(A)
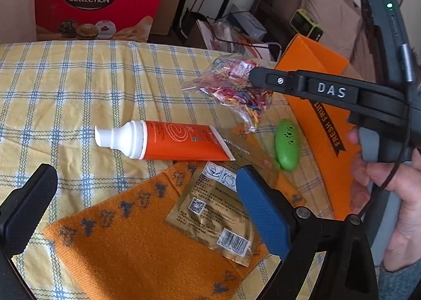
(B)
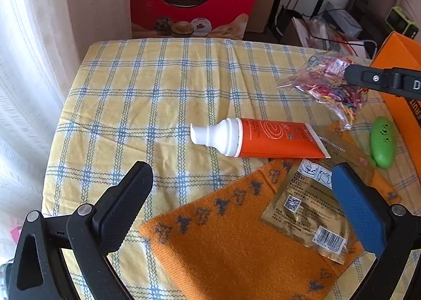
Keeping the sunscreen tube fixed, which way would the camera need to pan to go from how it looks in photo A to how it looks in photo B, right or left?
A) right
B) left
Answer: B
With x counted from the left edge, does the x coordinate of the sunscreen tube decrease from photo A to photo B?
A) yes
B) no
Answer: B
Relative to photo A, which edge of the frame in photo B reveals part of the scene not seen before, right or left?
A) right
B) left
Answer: B
